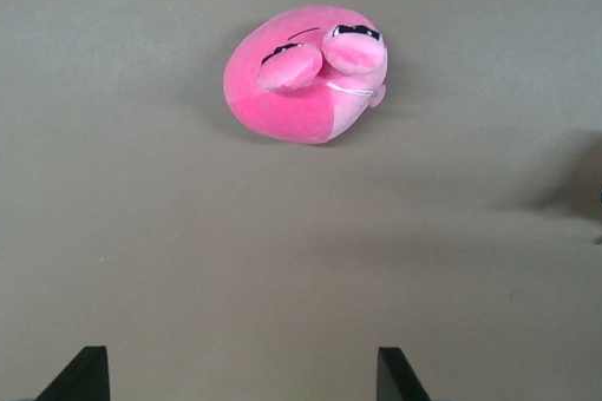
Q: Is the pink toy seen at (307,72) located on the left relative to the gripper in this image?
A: no
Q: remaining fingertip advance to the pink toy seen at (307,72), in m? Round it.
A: about 0.25 m
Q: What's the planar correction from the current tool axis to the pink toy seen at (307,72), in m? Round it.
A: 0.04 m to the right, 0.16 m up
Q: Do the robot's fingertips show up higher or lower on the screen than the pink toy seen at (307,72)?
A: lower
